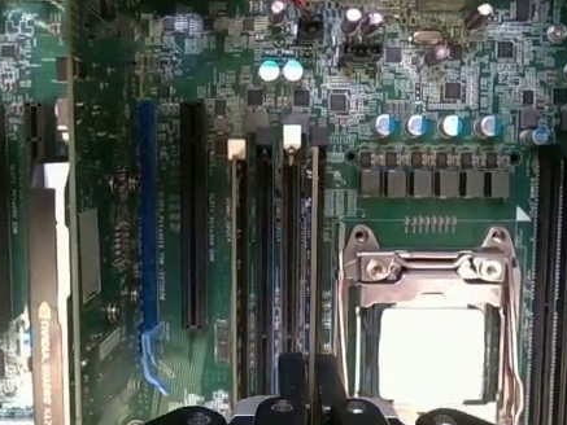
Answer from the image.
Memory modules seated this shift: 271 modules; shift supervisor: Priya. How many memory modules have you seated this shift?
I have seated 271 modules this shift.
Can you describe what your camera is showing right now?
I'm looking down at a green computer motherboard with long slots, small electronic parts and a metal-framed processor socket, with black gripper parts at the bottom edge.
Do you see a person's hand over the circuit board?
No, there is no hand in view.
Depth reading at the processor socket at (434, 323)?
About 20.6 cm
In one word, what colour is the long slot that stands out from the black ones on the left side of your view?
Blue
